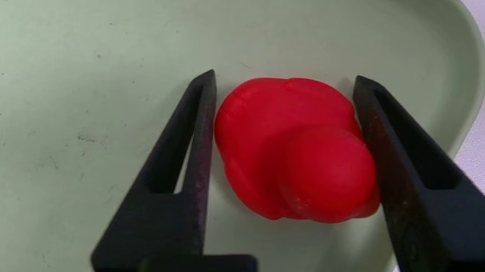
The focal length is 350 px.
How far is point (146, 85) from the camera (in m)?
0.129
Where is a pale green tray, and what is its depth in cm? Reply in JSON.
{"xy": [400, 8], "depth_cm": 13.2}
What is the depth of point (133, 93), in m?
0.129
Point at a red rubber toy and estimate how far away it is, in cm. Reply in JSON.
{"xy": [292, 151], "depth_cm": 10.4}
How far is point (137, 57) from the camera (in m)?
0.130
